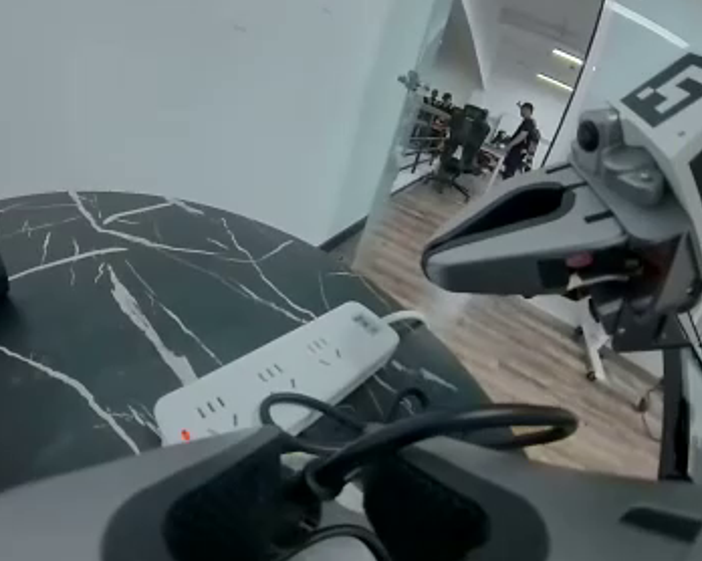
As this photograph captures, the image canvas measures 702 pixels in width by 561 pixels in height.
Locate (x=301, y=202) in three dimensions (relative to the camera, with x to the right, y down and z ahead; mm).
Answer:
(-202, -324, 1228)

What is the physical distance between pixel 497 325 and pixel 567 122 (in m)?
1.320

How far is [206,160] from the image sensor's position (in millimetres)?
686

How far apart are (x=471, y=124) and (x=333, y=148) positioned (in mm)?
2914

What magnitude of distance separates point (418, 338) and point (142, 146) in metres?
0.625

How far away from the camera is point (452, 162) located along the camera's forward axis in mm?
3656

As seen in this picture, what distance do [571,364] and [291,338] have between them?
2.133m

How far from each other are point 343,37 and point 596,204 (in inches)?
45.87

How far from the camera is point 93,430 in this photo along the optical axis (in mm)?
133

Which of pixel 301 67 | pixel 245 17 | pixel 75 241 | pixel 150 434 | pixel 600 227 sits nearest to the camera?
pixel 600 227

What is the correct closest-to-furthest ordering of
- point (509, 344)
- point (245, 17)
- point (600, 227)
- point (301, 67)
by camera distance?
1. point (600, 227)
2. point (245, 17)
3. point (301, 67)
4. point (509, 344)

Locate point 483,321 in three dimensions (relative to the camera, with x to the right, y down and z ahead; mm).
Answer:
(795, 246, 1766)

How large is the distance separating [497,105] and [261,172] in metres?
3.788

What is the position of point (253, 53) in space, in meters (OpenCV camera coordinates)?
(-0.236, -0.579, 0.641)

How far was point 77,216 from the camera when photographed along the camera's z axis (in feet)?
0.929

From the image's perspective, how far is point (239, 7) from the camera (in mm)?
527

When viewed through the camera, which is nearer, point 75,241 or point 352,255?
point 75,241

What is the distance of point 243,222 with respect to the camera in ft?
1.245

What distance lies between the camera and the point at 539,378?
150.0cm

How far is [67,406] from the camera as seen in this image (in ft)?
0.443

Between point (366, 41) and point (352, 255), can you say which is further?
point (352, 255)

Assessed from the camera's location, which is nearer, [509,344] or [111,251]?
[111,251]

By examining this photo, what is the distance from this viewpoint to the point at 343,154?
135.5 centimetres
